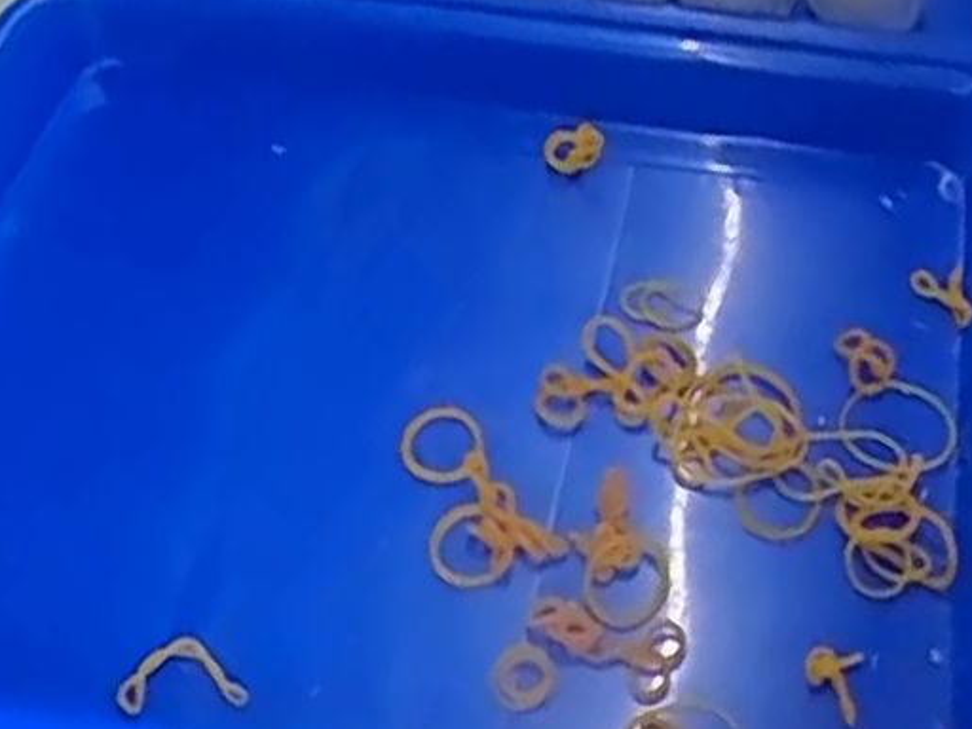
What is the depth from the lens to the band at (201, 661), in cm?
32.2
